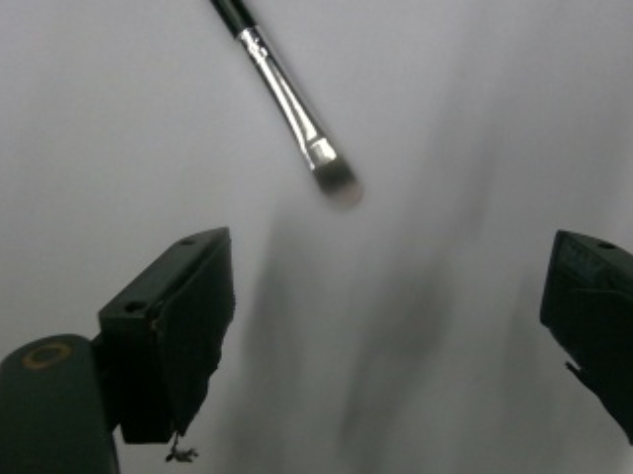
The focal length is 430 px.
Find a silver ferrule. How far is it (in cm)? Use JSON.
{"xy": [315, 147], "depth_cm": 12.2}
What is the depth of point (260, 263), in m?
0.126
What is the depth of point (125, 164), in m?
0.120
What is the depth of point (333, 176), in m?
0.124
